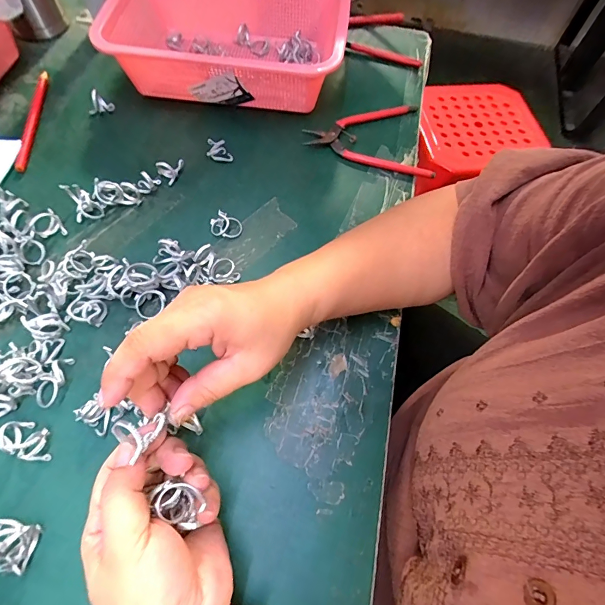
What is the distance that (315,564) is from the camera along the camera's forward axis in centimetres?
25.0

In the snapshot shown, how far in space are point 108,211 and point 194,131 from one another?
0.441 ft

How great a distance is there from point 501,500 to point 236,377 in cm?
16.1

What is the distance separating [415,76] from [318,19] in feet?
0.468

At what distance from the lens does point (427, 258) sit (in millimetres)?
293

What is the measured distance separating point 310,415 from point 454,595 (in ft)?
0.459

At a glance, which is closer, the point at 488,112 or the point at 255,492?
the point at 255,492

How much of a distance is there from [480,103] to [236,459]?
0.982 m

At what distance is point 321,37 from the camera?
18.72 inches

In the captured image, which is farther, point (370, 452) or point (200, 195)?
point (200, 195)

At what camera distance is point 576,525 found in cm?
17.4

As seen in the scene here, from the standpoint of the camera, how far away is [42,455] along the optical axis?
0.272m

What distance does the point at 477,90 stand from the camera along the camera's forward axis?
0.895m

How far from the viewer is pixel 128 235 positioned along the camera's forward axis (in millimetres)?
362

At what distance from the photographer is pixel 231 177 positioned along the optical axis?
0.402m

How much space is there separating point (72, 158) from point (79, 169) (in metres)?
0.019

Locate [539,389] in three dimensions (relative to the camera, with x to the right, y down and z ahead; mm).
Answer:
(132, 48, 207)

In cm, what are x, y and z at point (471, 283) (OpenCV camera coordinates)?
(13.9, -1.5, 30.4)

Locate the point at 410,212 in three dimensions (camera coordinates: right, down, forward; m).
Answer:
(0.089, -0.074, 0.306)

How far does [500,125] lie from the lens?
0.854m

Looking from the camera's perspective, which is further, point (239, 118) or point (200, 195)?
point (239, 118)

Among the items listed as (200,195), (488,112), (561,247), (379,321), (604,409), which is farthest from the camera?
(488,112)

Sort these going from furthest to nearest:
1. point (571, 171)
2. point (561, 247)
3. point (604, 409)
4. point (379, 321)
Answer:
point (379, 321) > point (571, 171) > point (561, 247) > point (604, 409)
